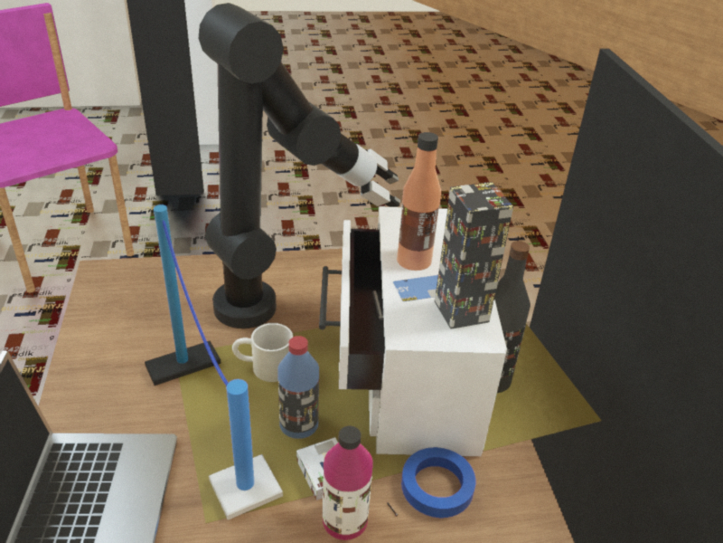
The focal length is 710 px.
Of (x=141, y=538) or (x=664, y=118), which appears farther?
(x=664, y=118)

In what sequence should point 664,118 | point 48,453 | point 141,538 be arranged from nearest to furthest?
1. point 141,538
2. point 48,453
3. point 664,118

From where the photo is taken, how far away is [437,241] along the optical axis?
1.252 m

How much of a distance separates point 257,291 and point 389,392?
420 millimetres

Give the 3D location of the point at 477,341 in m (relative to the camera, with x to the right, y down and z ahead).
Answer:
(0.172, 0.104, 1.048)

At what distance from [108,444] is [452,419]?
1.819 ft

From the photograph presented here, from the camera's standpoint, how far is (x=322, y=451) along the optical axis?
113.4cm

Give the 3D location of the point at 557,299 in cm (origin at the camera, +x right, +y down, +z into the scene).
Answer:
(47.1, 6.6, 170.1)

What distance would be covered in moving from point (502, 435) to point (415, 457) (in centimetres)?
17.4

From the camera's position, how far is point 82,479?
1.087 metres

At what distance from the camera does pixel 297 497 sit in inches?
43.07

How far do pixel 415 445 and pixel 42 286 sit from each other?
6.238 feet

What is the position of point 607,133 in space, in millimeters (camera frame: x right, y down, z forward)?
(494, -277, 1417)

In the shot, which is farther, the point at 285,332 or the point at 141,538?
the point at 285,332

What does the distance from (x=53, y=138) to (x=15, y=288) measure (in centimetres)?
55.6

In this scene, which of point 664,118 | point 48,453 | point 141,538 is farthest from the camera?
point 664,118

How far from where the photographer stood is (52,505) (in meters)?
1.049

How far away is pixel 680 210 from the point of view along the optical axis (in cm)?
118.5

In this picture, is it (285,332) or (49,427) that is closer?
(49,427)

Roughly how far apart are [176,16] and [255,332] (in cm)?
180.7

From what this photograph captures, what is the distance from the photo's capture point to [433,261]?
120.2cm

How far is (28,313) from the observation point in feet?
8.035

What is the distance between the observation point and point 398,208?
133.2cm
